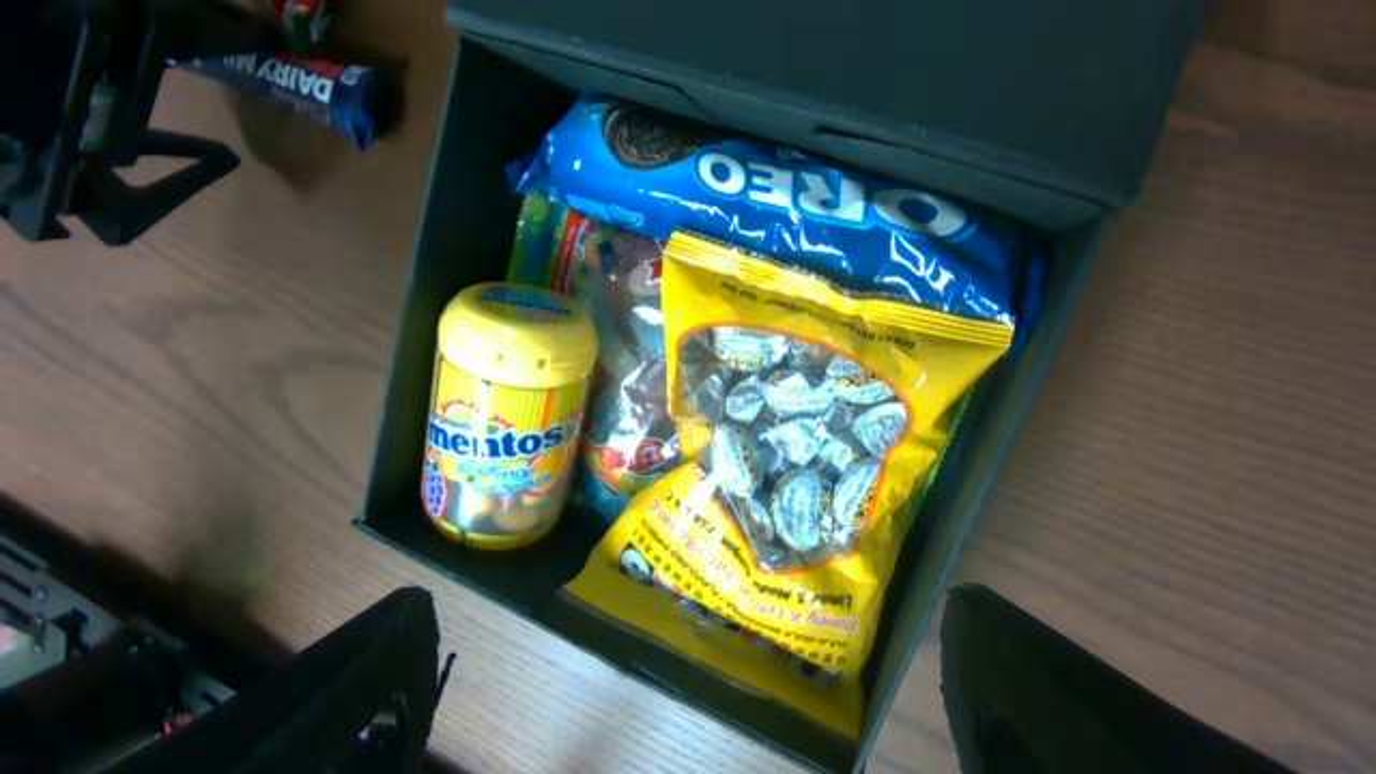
Q: How long does the container at 519,336 measure from end to end?
A. 9.9 centimeters B. 17.5 centimeters C. 5.6 centimeters
A: A
Q: In the real world, how wide is the container at 519,336?
A. 1.5 centimeters B. 2.3 centimeters C. 3.5 centimeters D. 5.3 centimeters
A: D
Q: How far is the blue Oreo packet at 641,168 from where the picture was taken?
A. 12.5 centimeters B. 45.4 centimeters C. 6.6 centimeters D. 23.9 centimeters
A: D
